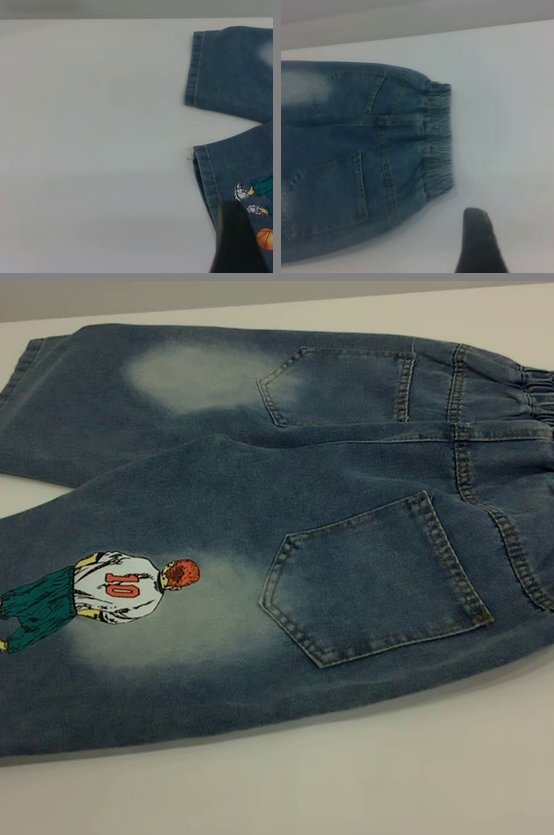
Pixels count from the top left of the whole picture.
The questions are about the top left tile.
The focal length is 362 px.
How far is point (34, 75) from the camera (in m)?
0.612
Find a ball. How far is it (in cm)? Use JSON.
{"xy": [267, 239], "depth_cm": 44.2}
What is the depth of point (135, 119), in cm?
56.0
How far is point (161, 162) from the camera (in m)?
0.515
